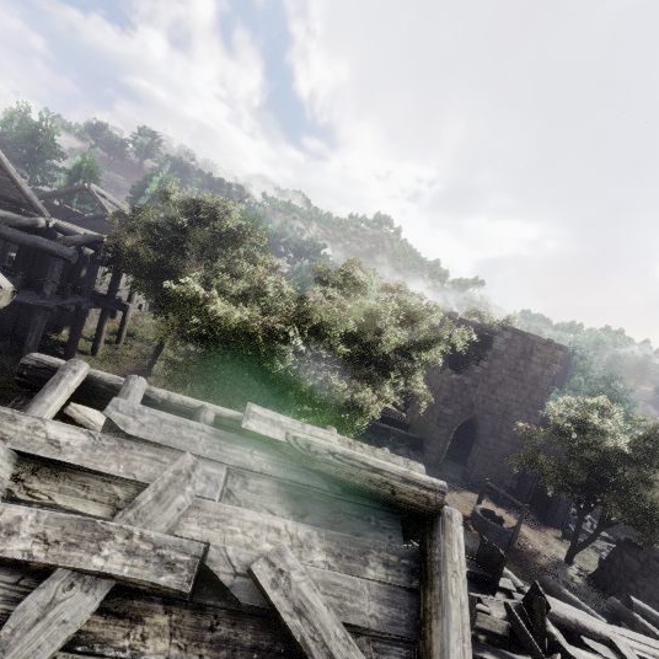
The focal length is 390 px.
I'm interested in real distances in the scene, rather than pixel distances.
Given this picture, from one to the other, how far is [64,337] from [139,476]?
70.9 feet

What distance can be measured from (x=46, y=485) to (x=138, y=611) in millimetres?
1266

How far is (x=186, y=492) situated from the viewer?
358cm

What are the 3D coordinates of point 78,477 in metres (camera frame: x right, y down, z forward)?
(-2.13, 1.26, 3.38)

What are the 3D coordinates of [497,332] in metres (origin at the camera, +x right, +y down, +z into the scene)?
(12.39, 0.27, 28.56)

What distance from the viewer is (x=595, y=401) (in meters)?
16.4

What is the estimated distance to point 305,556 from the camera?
3.59 metres

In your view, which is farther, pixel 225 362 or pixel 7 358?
pixel 7 358

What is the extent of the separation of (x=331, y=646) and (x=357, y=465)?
5.35 ft

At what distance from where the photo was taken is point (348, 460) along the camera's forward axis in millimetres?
4323

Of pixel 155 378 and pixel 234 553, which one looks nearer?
pixel 234 553

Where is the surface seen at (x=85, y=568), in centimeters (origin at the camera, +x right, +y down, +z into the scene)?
(-174, 171, 283)

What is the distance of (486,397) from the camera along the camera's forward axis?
23.1 metres

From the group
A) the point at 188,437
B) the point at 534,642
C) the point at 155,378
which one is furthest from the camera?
the point at 155,378

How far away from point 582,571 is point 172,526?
21160mm

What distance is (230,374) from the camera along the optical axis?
10784 mm

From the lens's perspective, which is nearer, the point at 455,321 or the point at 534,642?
the point at 534,642

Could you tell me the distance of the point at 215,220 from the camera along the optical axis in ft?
62.6

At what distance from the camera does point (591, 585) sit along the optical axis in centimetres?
1584

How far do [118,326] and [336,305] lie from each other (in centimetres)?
1880

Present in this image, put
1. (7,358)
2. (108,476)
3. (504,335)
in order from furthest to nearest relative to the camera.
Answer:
(504,335) > (7,358) > (108,476)

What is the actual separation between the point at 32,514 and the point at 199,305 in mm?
8649

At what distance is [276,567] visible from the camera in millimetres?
3260
